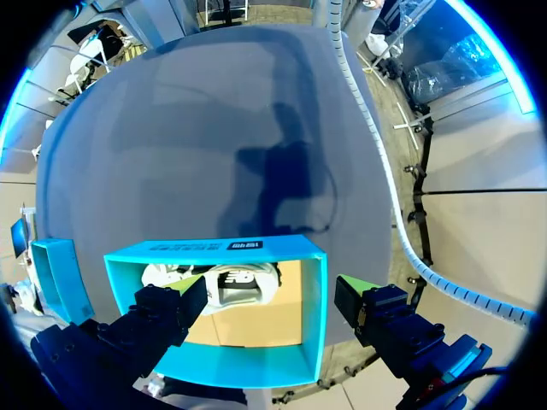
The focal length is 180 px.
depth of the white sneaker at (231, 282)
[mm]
It's about 315 millimeters away.
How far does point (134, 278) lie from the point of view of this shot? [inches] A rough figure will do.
About 11 inches from the camera.
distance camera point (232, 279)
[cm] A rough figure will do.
It's about 31 centimeters away.
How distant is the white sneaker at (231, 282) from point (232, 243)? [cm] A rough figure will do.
My estimate is 8 centimeters.
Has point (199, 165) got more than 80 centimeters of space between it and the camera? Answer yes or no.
No
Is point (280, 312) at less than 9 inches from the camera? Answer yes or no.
No
